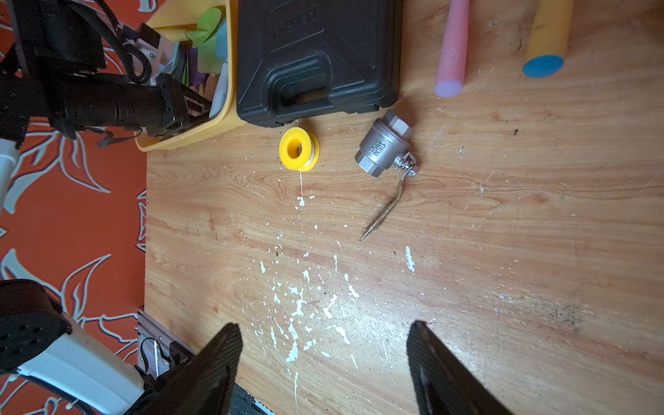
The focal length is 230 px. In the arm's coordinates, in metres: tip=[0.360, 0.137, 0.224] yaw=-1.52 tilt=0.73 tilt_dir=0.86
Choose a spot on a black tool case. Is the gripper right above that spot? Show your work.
Black tool case: at (319, 51)
Where the gripper would land: (423, 252)
Gap right in the picture: about -0.099 m
Gap up in the picture: about 0.215 m
Picture right, in the arm's axes = (cos(yaw), sin(yaw)) = (cos(-1.52), sin(-1.52)) = (0.051, -0.999)
Picture up, in the arm's axes = (-sin(yaw), cos(yaw)) = (0.999, 0.051)
Move = gap right * picture right + gap up * picture up = -0.099 * (0.051, -0.999) + 0.215 * (0.999, 0.051) = (0.210, 0.110) m
Target = tip + move = (0.360, 0.137) + (0.210, 0.110) = (0.570, 0.247) m
Length of the move = sqrt(0.210^2 + 0.110^2) = 0.237 m
Lined up (within 0.02 m)? 0.237 >= 0.02, so no
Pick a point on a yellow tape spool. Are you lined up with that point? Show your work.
Yellow tape spool: at (301, 146)
Where the gripper would land: (423, 252)
Gap right in the picture: about -0.178 m
Gap up in the picture: about 0.137 m
Picture right, in the arm's axes = (cos(yaw), sin(yaw)) = (cos(-1.52), sin(-1.52)) = (0.051, -0.999)
Picture up, in the arm's axes = (-sin(yaw), cos(yaw)) = (0.999, 0.051)
Move = gap right * picture right + gap up * picture up = -0.178 * (0.051, -0.999) + 0.137 * (0.999, 0.051) = (0.128, 0.185) m
Target = tip + move = (0.360, 0.137) + (0.128, 0.185) = (0.488, 0.322) m
Length of the move = sqrt(0.128^2 + 0.185^2) = 0.225 m
Lined up (within 0.02 m)? 0.225 >= 0.02, so no
